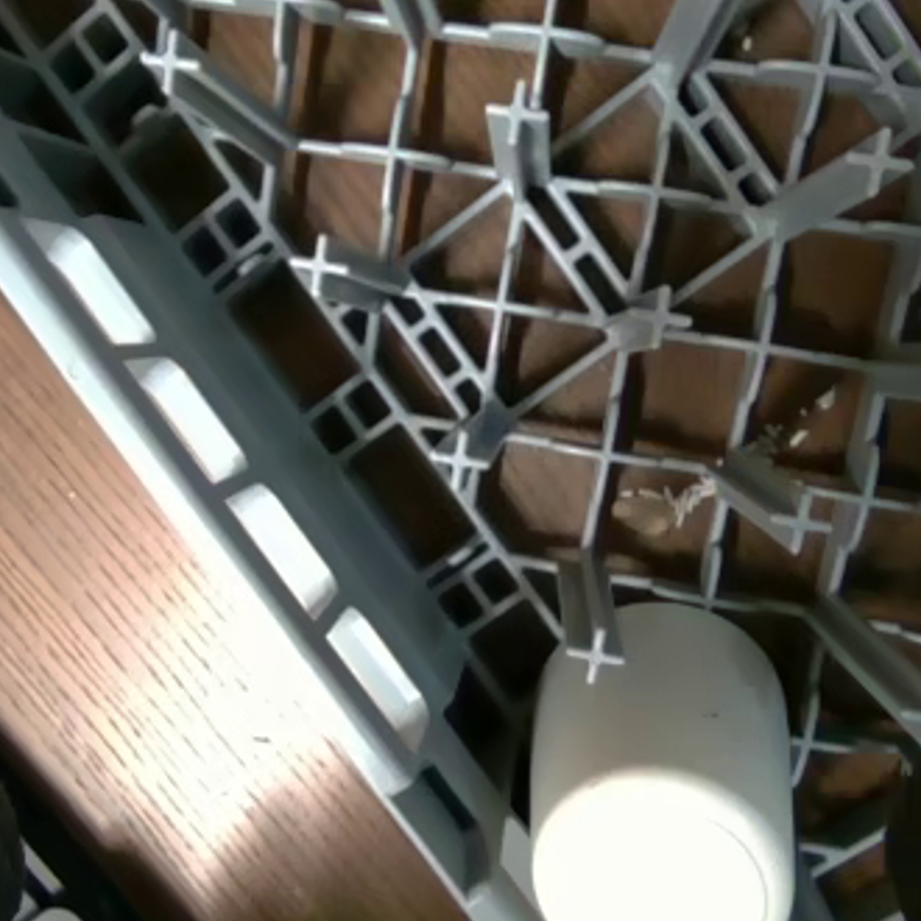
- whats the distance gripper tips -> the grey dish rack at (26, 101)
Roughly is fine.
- I'd put it at 10 in.
